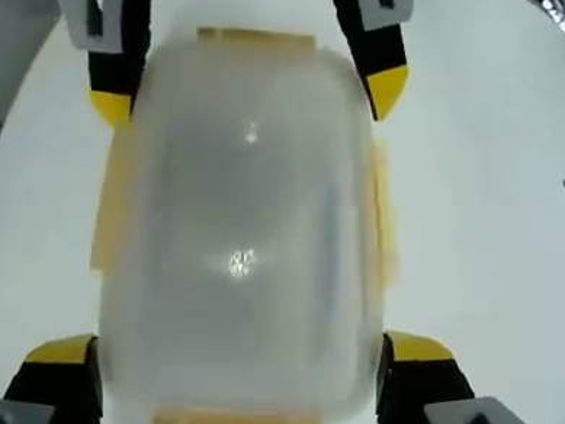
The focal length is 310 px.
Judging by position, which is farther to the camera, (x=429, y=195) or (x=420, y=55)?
(x=420, y=55)

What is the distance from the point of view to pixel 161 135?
0.130 m

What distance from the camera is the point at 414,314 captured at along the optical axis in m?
0.190

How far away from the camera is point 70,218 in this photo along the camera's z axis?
0.553 ft

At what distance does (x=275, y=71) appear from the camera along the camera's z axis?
0.139 meters

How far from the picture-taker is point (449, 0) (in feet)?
1.018

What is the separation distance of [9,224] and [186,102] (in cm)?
16.7

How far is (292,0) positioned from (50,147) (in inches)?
10.08

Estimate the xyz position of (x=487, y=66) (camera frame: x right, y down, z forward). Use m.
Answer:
(0.255, -0.165, 0.279)

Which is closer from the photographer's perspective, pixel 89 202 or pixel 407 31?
pixel 89 202

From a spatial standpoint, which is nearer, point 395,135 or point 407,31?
point 395,135

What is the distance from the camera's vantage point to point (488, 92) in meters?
0.264

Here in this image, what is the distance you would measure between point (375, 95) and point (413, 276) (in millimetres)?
127

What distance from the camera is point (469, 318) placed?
0.195m

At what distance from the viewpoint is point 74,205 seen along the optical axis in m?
0.171

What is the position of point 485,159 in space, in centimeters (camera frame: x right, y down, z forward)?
(19.0, -4.4, 23.6)

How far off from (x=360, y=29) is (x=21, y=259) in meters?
0.241
